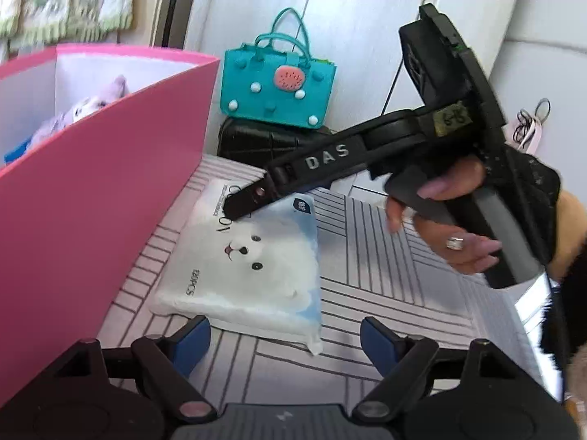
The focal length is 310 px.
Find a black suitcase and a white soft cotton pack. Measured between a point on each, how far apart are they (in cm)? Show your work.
Black suitcase: pixel (247, 142), depth ≈ 78.7 cm
White soft cotton pack: pixel (247, 274), depth ≈ 17.6 cm
Difference across the image ≈ 31.7 cm
Depth difference = 78.7 - 17.6 = 61.1 cm
Straight-line distance = √(difference across the image² + depth difference²) = √(31.7² + 61.1²) = 68.8 cm
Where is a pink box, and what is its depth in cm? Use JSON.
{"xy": [49, 241], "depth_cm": 8.2}
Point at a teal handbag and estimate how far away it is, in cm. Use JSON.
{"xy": [270, 85], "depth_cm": 72.4}
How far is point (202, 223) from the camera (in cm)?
20.0
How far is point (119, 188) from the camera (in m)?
0.13
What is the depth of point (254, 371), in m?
0.15
